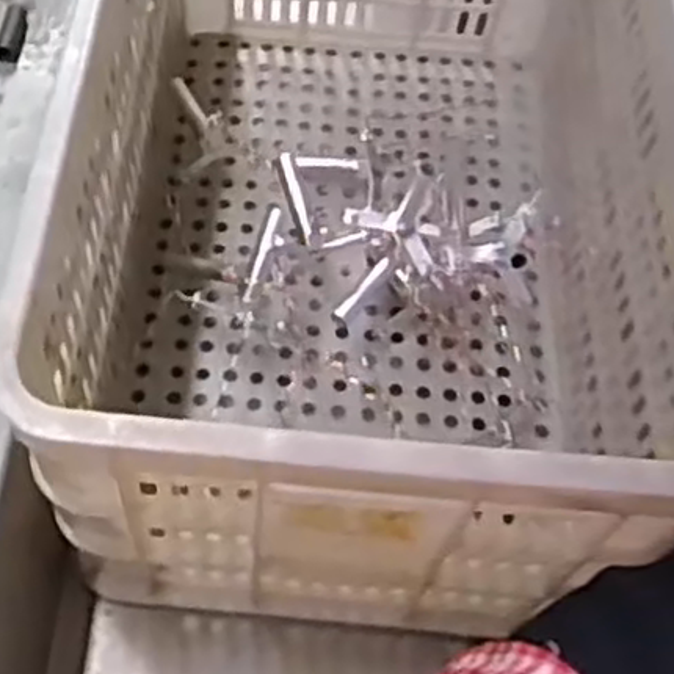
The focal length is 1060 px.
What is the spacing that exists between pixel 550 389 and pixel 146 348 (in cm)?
30.1

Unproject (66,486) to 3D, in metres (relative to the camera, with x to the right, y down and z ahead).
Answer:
(-0.138, 0.076, 0.539)

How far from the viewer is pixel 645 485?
0.464 m

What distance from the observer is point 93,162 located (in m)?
0.596

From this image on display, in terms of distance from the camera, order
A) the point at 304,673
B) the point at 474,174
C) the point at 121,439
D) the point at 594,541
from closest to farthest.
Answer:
1. the point at 121,439
2. the point at 594,541
3. the point at 304,673
4. the point at 474,174

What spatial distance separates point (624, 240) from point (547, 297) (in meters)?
0.176

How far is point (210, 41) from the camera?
38.40 inches

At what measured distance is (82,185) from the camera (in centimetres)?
57.4

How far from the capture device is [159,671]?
705mm

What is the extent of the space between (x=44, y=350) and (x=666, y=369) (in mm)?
335

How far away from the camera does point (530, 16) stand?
93.5cm

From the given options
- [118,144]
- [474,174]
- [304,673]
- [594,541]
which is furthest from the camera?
[474,174]

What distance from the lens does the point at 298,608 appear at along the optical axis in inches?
28.16

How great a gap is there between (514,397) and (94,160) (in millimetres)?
360

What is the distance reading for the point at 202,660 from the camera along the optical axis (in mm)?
709

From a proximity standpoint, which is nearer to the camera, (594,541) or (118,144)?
(594,541)

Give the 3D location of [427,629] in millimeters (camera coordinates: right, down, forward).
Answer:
(57, 189, 720)

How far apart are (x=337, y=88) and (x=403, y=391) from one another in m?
0.305

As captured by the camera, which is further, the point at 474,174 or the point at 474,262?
the point at 474,174

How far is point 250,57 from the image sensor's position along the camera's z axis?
3.132ft

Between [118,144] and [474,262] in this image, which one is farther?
[474,262]

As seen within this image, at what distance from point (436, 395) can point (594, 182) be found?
0.190m

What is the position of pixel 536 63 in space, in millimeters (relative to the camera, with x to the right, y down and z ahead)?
(181, -248, 957)
